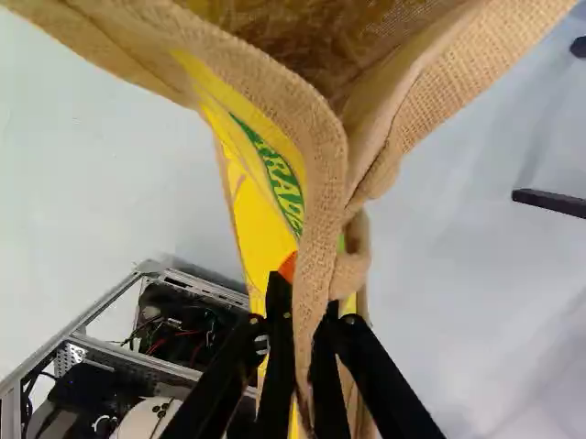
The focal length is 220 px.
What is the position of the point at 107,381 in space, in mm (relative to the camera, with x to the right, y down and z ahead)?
(-312, 274, 357)

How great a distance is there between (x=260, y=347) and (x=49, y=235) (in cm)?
88.3

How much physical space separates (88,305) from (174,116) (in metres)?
0.702

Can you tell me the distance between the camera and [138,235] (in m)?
0.644

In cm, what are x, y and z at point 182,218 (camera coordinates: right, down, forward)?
(-30.7, -0.2, 62.3)

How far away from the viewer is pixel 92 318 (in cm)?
43.0

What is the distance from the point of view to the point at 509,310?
698 millimetres

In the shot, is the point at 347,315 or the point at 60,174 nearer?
the point at 347,315

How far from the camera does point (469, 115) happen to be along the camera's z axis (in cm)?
51.6

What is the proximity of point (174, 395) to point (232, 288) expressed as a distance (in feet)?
1.114

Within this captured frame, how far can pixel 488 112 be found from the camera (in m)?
0.511

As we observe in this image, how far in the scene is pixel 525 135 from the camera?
0.522 m

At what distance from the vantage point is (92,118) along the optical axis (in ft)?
1.782

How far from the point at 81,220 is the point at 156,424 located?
1.967ft

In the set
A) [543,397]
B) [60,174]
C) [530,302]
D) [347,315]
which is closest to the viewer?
[347,315]

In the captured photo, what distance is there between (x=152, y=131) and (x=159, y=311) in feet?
1.485

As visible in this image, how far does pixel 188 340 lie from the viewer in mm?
560

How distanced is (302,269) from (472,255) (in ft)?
2.557

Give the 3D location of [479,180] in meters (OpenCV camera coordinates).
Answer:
(0.492, -0.104, 0.562)

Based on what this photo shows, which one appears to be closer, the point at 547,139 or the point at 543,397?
the point at 547,139

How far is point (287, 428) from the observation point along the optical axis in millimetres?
75

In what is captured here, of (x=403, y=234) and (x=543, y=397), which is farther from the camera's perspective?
(x=543, y=397)

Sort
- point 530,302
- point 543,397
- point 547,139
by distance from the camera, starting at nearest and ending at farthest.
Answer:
point 547,139, point 530,302, point 543,397
